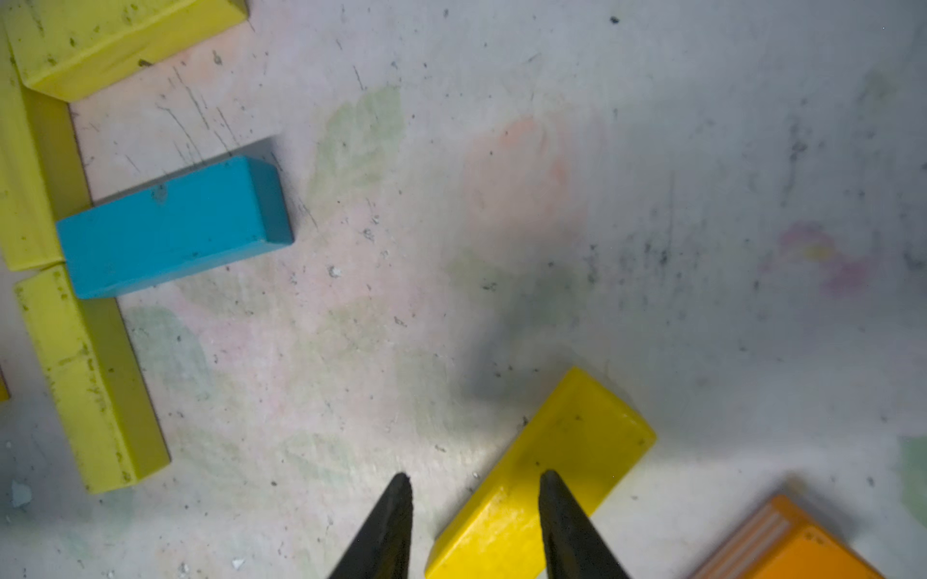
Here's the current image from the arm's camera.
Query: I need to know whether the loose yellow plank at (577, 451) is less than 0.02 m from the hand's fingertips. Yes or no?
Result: no
